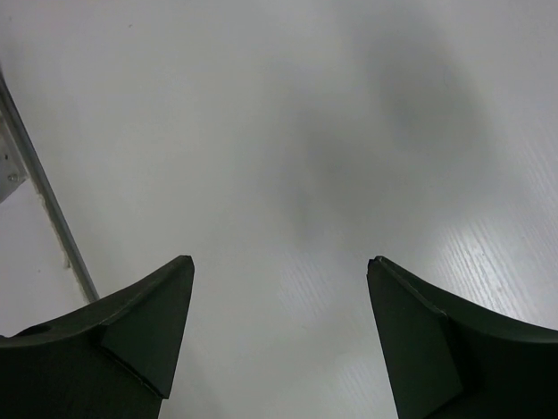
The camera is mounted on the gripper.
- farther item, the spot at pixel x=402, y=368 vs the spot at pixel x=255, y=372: The spot at pixel x=255, y=372
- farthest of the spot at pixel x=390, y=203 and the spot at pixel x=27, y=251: The spot at pixel x=27, y=251
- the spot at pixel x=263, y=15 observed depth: 31 centimetres
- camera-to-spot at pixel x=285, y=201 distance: 32 centimetres
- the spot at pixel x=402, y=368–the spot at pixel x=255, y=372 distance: 28 centimetres
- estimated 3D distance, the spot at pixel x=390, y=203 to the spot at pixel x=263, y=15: 20 centimetres
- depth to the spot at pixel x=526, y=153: 25 centimetres
